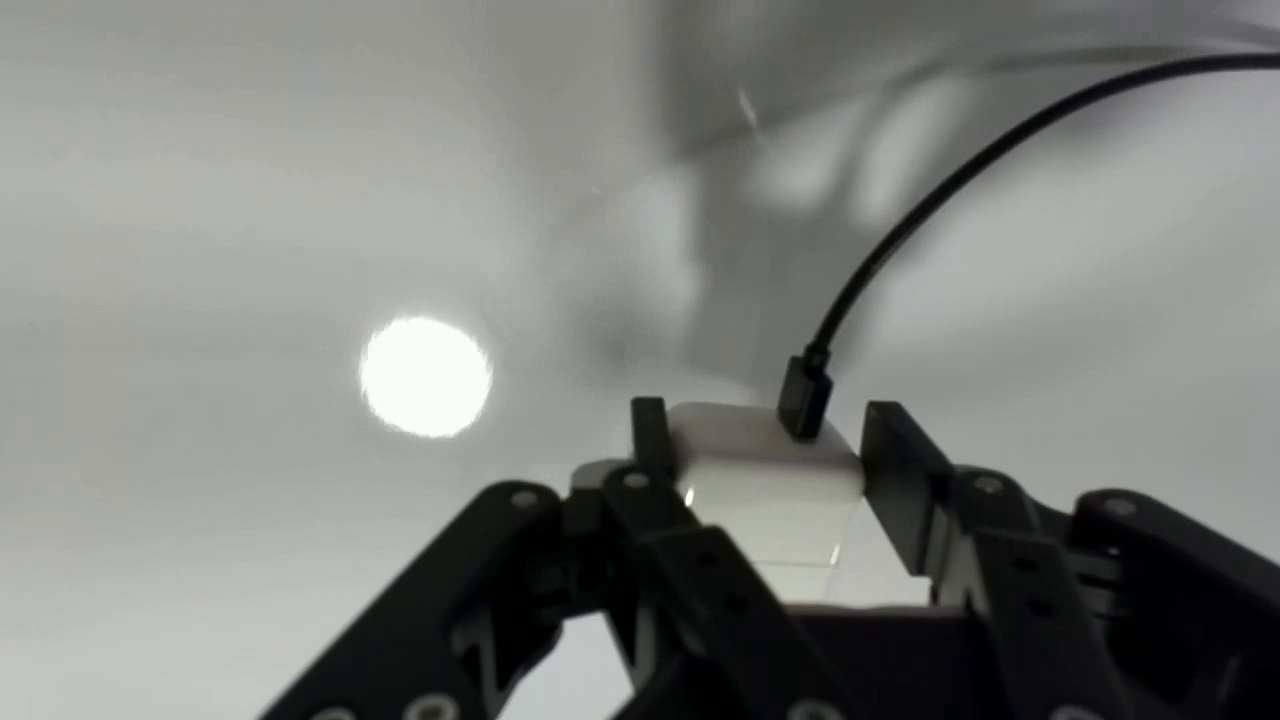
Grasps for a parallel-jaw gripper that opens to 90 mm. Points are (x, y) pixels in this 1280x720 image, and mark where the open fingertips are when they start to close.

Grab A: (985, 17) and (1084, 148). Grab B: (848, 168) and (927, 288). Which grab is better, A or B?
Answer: B

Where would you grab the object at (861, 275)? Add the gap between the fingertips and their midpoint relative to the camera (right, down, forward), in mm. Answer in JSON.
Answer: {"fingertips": [[909, 150], [959, 227]], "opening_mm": 27, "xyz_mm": [78, -46, 196]}

